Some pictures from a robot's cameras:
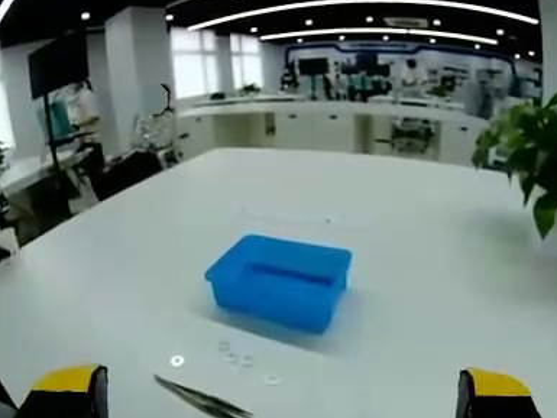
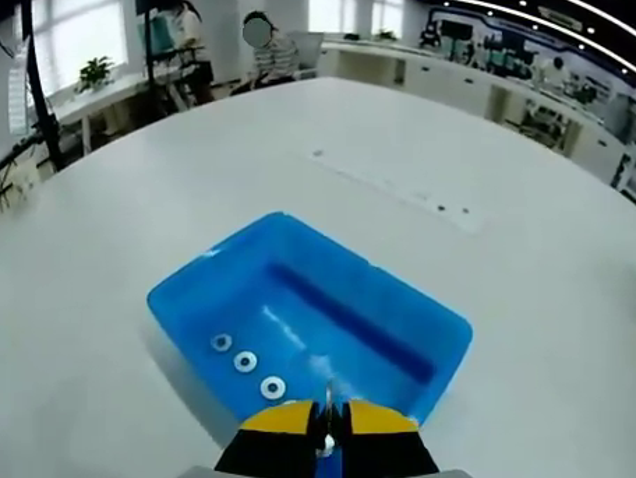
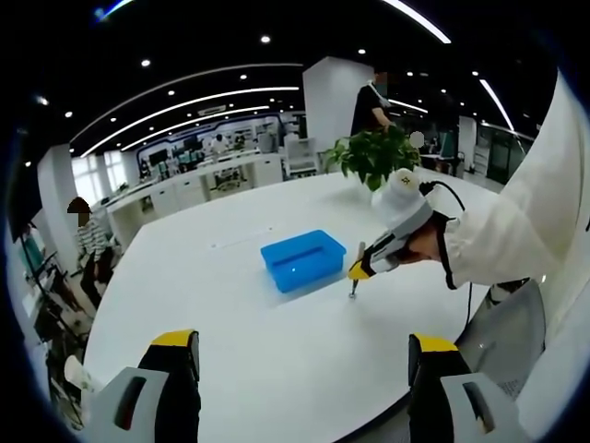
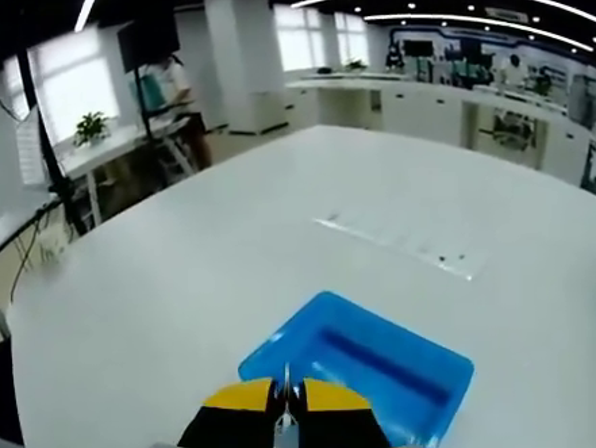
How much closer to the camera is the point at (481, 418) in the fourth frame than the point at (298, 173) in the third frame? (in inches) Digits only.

101.6

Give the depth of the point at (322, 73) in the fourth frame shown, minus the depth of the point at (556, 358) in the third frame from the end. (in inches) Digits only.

195.0

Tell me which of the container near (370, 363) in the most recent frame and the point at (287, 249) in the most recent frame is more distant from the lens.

point at (287, 249) in the most recent frame

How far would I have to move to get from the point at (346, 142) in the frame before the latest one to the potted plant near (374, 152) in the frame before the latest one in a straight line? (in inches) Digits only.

7.2

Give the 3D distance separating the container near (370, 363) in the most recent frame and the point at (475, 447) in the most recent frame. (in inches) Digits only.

5.5

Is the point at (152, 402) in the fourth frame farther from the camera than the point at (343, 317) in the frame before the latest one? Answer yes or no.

No.

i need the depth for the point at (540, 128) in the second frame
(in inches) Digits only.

115.0

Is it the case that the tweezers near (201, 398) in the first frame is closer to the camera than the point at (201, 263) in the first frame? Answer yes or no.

Yes.

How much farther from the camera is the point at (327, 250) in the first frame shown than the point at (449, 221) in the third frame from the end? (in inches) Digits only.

4.2

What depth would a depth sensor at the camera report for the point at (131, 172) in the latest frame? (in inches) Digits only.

92.2

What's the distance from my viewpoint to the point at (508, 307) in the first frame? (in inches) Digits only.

12.9

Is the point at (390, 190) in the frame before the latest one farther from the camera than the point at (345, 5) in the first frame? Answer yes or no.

No.

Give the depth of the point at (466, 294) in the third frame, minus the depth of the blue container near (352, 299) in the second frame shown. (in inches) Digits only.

4.3

